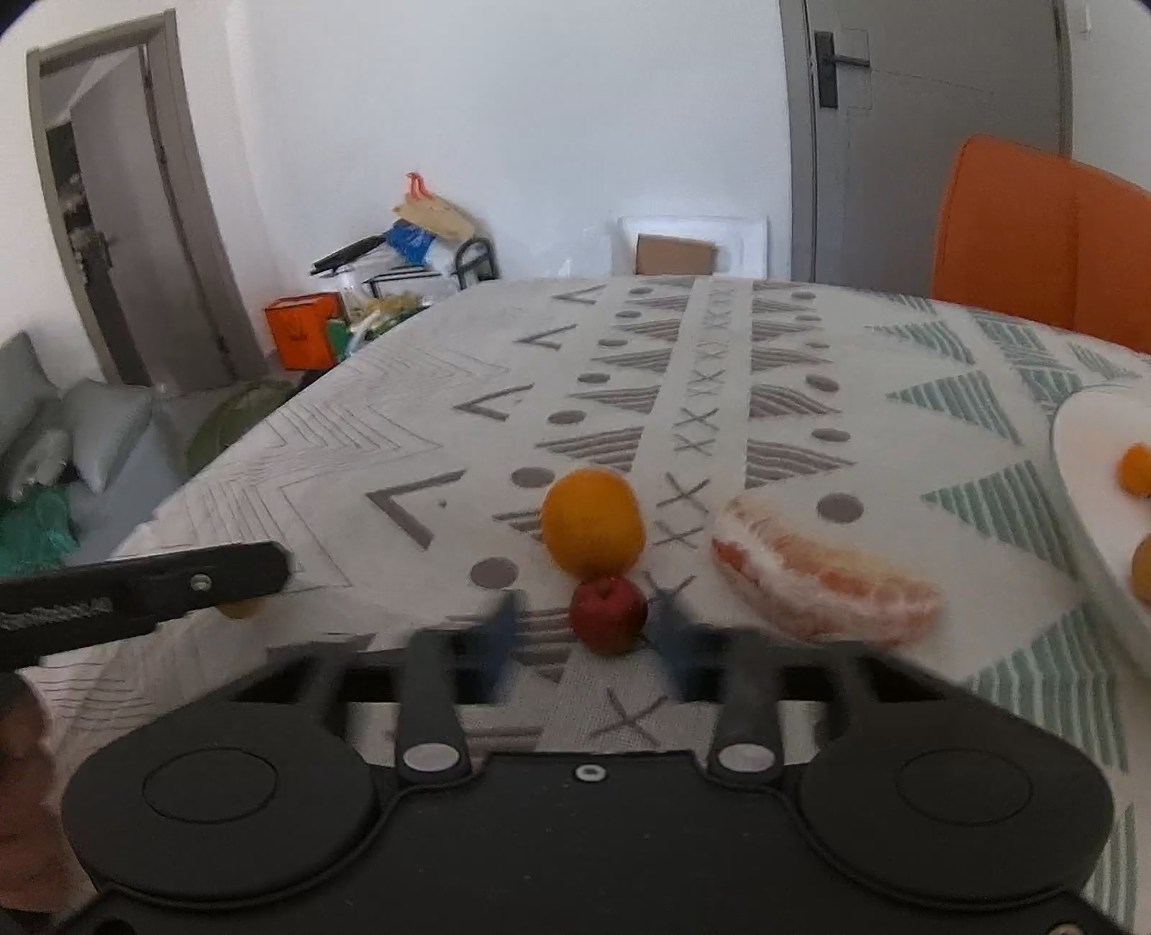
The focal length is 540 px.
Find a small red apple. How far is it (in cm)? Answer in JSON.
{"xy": [609, 608], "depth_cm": 15.3}
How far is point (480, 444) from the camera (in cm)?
25.2
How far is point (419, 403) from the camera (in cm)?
30.2
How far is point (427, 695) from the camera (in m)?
0.070
